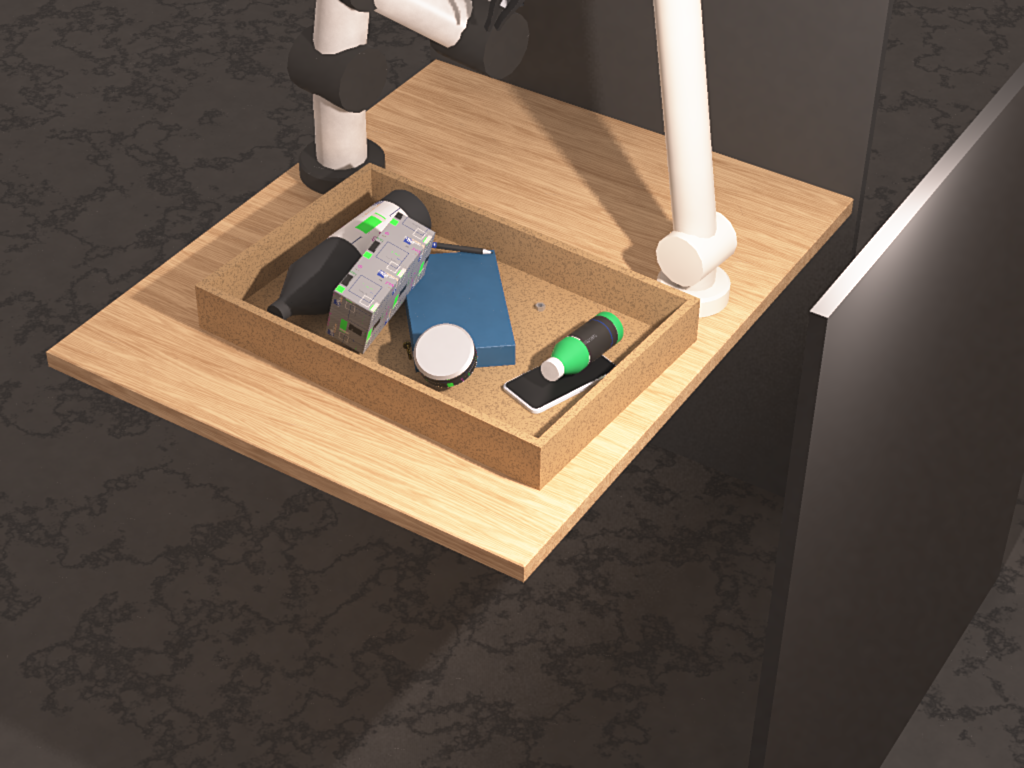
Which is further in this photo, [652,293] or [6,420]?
[6,420]

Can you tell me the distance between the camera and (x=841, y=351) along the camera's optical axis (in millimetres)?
2057

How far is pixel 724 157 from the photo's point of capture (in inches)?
126.51

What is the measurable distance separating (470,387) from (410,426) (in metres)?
0.118

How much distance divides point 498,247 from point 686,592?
0.772 m

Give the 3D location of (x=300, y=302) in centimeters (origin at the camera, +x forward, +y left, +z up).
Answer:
(279.9, 30.2, 11.6)

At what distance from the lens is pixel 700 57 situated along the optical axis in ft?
8.767

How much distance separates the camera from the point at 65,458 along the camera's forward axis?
3.624m

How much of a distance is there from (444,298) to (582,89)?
63.6 cm

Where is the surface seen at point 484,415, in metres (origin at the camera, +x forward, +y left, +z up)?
(2.579, 0.036, -0.041)

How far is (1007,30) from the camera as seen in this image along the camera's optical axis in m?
4.927

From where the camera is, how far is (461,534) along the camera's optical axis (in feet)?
8.240

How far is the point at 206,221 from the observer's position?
422.8 cm

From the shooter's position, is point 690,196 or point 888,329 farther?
point 690,196

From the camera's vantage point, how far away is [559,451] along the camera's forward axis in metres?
2.582

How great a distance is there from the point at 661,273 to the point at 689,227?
0.390 feet

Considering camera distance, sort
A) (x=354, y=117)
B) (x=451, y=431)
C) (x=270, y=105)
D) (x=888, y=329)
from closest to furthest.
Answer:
(x=888, y=329), (x=451, y=431), (x=354, y=117), (x=270, y=105)

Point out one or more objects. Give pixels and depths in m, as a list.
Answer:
- phone (557,390): 2.722 m
- box (464,304): 2.827 m
